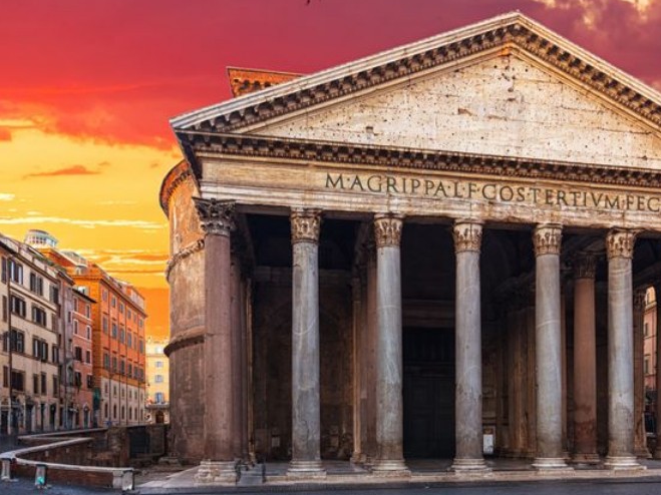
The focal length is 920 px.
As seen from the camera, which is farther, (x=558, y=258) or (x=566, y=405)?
(x=566, y=405)

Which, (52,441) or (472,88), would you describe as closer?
(472,88)

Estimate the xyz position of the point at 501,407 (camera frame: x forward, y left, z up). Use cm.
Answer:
(3652, -681, -639)

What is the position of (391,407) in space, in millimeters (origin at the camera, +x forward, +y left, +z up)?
(25150, -1678, -4354)

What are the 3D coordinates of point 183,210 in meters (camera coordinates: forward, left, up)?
(41.43, 6.45, 1.62)

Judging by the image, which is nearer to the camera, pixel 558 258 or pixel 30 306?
pixel 558 258

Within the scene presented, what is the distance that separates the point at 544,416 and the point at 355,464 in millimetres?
7135

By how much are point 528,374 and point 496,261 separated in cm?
498

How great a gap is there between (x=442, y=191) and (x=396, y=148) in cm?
191

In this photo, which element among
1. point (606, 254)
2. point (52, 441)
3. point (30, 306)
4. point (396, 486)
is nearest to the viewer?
point (396, 486)

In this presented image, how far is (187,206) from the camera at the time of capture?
133 feet

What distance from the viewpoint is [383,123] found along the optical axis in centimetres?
2574

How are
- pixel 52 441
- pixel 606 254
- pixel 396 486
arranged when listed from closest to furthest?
pixel 396 486 < pixel 606 254 < pixel 52 441

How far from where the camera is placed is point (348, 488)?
23251 mm

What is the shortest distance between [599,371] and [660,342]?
4.17 m

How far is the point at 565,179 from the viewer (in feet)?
87.0

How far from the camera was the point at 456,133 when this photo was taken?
26061 millimetres

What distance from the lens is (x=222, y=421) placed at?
24557 millimetres

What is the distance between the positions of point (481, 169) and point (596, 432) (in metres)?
11.8

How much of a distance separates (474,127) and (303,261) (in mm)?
6245

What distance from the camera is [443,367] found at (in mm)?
35709

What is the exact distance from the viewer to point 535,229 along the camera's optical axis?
86.8 ft

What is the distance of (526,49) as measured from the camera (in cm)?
2676
